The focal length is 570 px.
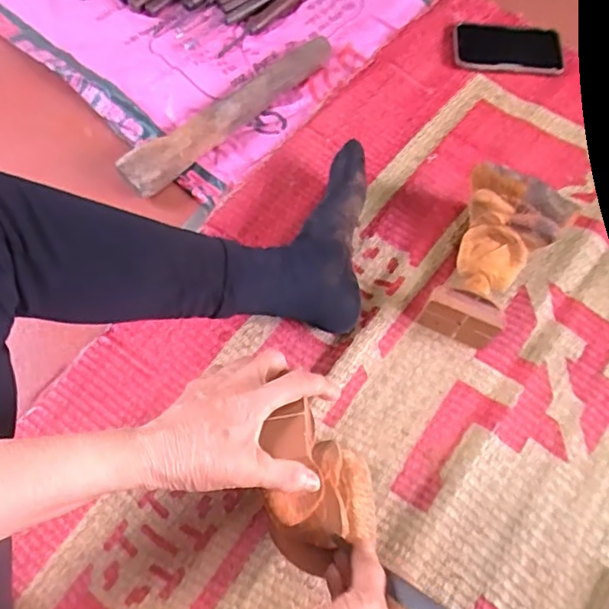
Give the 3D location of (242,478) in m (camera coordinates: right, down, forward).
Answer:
(-0.042, 0.119, 0.391)

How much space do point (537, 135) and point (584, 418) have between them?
0.36m

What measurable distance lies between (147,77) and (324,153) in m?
0.25

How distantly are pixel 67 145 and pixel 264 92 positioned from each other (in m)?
0.26

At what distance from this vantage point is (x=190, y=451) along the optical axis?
0.38m

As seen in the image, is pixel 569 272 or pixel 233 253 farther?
pixel 569 272

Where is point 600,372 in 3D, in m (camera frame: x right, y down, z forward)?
(0.318, 0.073, 0.615)

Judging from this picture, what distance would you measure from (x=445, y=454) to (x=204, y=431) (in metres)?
0.30

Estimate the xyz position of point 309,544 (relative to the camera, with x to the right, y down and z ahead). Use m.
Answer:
(0.004, 0.206, 0.494)

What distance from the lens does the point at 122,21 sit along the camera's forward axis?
2.614 feet

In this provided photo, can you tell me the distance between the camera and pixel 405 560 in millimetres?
548

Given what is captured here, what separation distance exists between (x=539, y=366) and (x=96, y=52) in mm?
684

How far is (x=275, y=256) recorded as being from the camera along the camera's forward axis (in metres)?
0.58

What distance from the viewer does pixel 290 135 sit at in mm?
722

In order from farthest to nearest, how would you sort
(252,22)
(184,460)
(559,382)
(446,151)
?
(252,22)
(446,151)
(559,382)
(184,460)

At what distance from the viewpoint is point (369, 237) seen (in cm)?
67.3

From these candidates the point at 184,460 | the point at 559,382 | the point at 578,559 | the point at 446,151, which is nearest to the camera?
the point at 184,460

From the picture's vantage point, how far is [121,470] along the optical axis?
1.207 ft

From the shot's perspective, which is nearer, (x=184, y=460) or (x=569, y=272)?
(x=184, y=460)

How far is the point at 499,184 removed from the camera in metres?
0.61

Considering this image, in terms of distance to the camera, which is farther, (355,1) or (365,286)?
(355,1)

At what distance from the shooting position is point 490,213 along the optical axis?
60.8cm

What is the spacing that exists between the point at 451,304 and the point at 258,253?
200 millimetres
